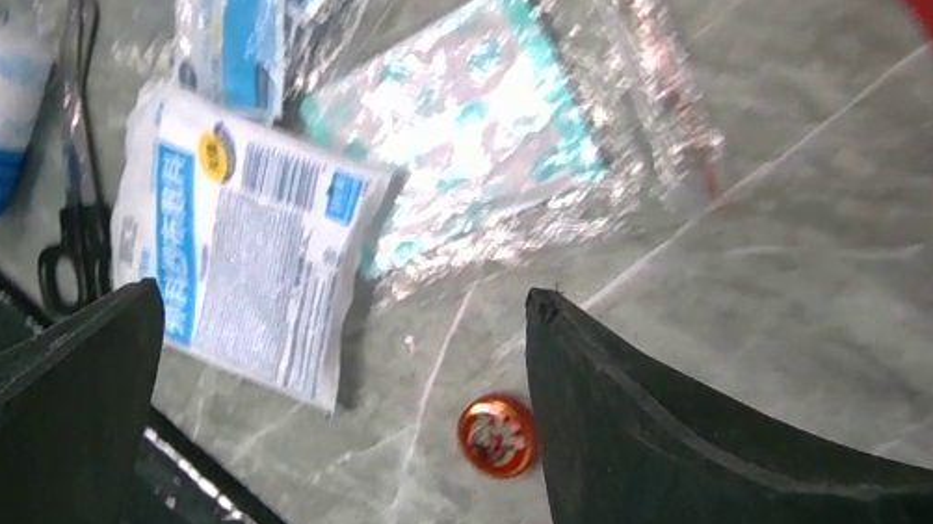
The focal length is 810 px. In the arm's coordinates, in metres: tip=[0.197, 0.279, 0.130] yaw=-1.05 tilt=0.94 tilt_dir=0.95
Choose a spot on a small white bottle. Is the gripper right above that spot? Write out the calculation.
Small white bottle: at (12, 64)
Going straight down, the gripper lands at: (536, 248)
Offset right in the image ≈ -0.207 m
Offset up in the image ≈ 0.066 m
Image right, in the arm's axes = (cos(yaw), sin(yaw)) = (cos(-1.05), sin(-1.05)) = (0.498, -0.867)
Image up, in the arm's axes = (-sin(yaw), cos(yaw)) = (0.867, 0.498)
Move = offset right * image right + offset up * image up = -0.207 * (0.498, -0.867) + 0.066 * (0.867, 0.498) = (-0.046, 0.212) m
New position = tip + move = (0.197, 0.279) + (-0.046, 0.212) = (0.151, 0.491) m
Length of the move = sqrt((-0.046)^2 + 0.212^2) = 0.217 m
Lined up (within 0.02 m)? 0.217 >= 0.02, so no
